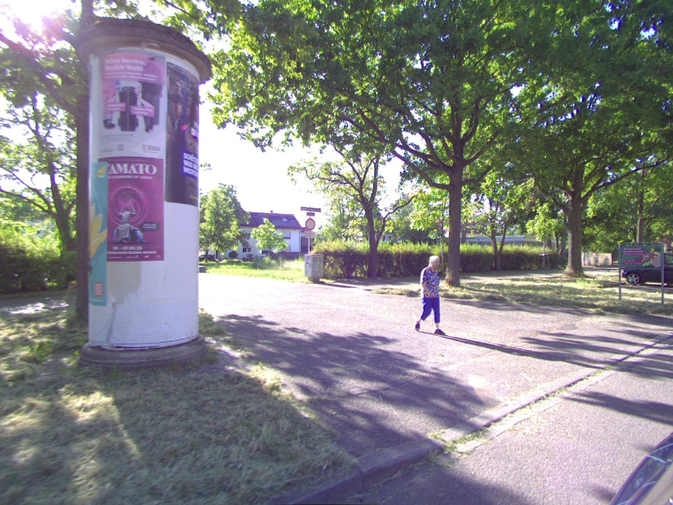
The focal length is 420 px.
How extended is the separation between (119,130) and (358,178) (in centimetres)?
1616

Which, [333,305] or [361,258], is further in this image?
[361,258]

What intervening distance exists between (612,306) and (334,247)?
12.6 m

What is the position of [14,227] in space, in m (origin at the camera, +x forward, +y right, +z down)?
(12.78, -10.07, -0.75)

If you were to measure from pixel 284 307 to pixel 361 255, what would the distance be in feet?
39.7

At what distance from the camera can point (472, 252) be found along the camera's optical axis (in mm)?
29578

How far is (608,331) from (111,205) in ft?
29.7

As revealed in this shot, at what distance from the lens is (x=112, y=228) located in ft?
16.1

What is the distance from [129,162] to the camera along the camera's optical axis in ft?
16.1

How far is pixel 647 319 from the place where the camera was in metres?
10.0

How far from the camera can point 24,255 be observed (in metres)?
12.5

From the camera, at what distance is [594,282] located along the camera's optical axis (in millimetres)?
18815

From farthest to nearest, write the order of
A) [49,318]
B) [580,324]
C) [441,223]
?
[441,223], [580,324], [49,318]

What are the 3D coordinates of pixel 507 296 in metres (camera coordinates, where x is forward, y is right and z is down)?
(13.02, 5.24, 1.31)

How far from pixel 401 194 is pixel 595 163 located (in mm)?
12730

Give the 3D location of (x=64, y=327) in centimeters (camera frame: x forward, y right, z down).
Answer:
(686, -455, 121)

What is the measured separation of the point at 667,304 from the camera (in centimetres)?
1105

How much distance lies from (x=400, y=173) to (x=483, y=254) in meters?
14.8

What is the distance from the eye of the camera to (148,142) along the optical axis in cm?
498

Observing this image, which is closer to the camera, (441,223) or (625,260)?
(625,260)

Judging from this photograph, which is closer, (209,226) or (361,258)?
(361,258)

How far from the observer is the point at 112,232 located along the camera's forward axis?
4.91 meters

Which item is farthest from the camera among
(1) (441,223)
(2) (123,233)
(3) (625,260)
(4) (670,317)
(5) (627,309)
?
(1) (441,223)
